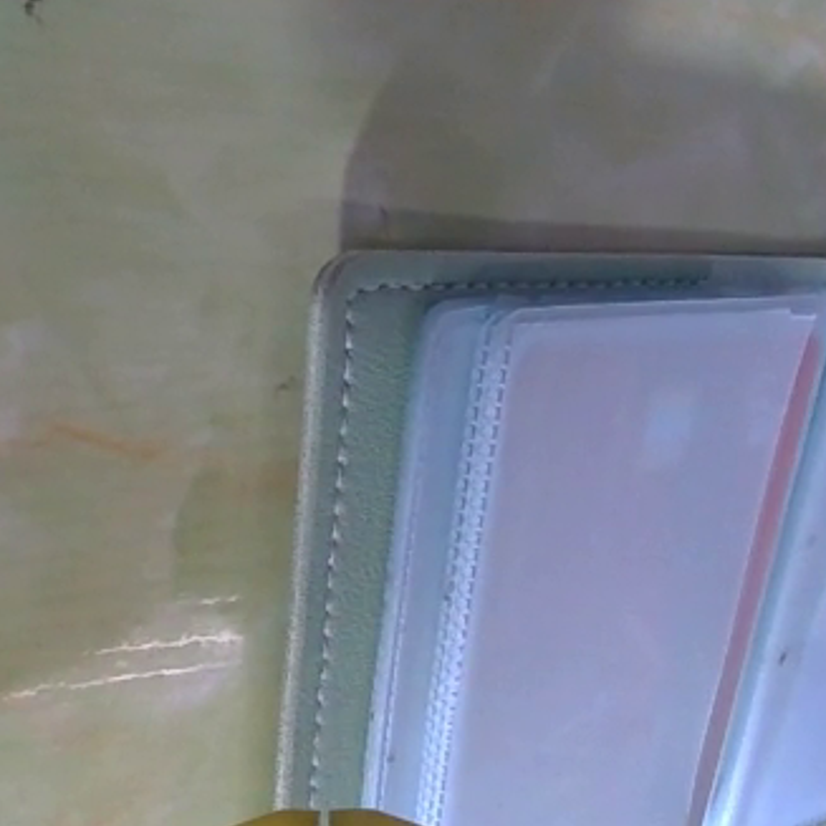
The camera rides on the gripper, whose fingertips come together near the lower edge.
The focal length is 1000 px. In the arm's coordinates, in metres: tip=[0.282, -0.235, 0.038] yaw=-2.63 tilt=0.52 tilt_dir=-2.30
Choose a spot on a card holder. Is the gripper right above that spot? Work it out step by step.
Card holder: at (352, 539)
Spot straight below the gripper: (221, 674)
Offset right in the image: about 0.013 m
Offset up in the image: about 0.018 m
Image right, in the arm's axes = (cos(yaw), sin(yaw)) = (cos(-2.63), sin(-2.63)) = (-0.872, -0.490)
Image up, in the arm's axes = (-sin(yaw), cos(yaw)) = (0.490, -0.872)
Move = offset right * image right + offset up * image up = 0.013 * (-0.872, -0.490) + 0.018 * (0.490, -0.872) = (-0.003, -0.022) m
Target = tip + move = (0.282, -0.235) + (-0.003, -0.022) = (0.279, -0.257) m
Distance to move = sqrt((-0.003)^2 + (-0.022)^2) = 0.022 m
Lined up (within 0.02 m)? 0.022 >= 0.02, so no
